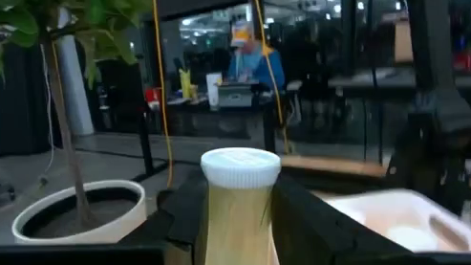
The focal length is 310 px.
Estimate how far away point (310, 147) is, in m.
2.84
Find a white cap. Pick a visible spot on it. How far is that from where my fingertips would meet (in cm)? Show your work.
Where the fingertips would meet: at (244, 189), depth ~ 11.0 cm
White cap: at (239, 168), depth ~ 9.6 cm
Ahead = object depth - fingertip depth = 9.6 - 11.0 = -1.4 cm
Right of the fingertips ~ -0.3 cm
Down from the fingertips ~ -0.9 cm
Total distance = sqrt(ahead**2 + right**2 + down**2) = sqrt((-1.4)**2 + (-0.3)**2 + (-0.9)**2) = 1.7 cm
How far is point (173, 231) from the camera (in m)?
0.07
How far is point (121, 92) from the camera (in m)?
2.62
